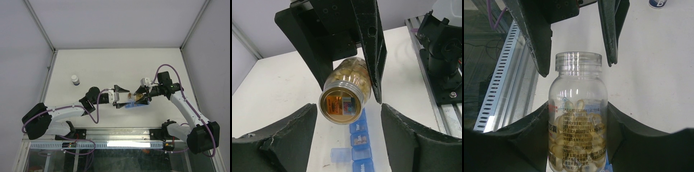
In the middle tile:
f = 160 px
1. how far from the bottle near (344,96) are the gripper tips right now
About 0.7 inches from the bottle near (344,96).
